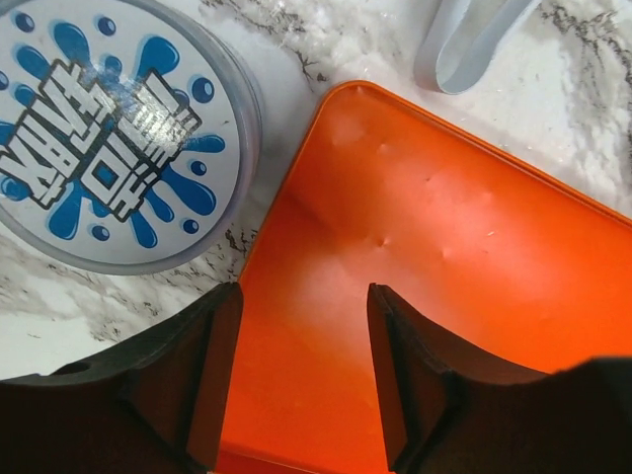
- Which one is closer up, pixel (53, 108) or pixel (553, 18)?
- pixel (53, 108)
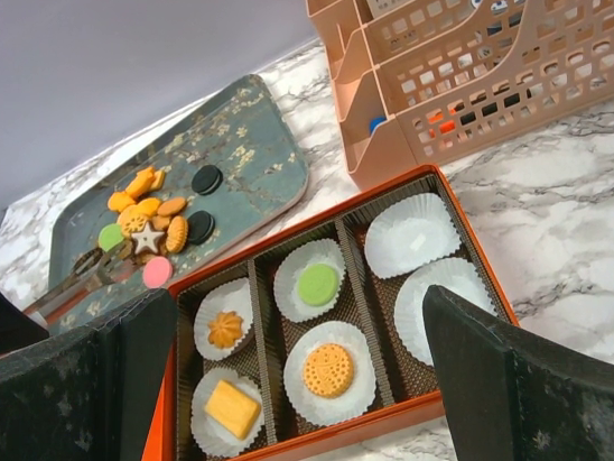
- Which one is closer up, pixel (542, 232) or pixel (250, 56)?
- pixel (542, 232)
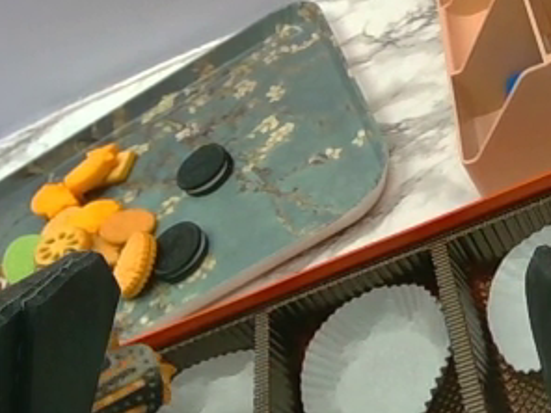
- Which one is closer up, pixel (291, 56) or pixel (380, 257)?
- pixel (380, 257)
